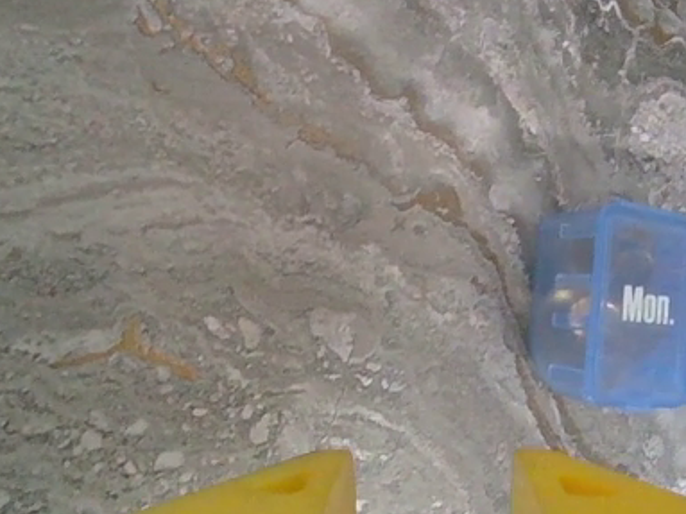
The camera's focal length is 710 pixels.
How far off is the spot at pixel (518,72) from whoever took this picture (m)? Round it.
0.15 m

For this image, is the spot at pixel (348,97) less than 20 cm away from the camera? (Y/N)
Y

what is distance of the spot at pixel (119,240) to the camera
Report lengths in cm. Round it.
12 cm

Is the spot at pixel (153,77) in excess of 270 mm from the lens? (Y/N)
N

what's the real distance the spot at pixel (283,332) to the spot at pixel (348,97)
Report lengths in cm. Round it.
5 cm

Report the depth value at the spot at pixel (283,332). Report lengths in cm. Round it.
13 cm

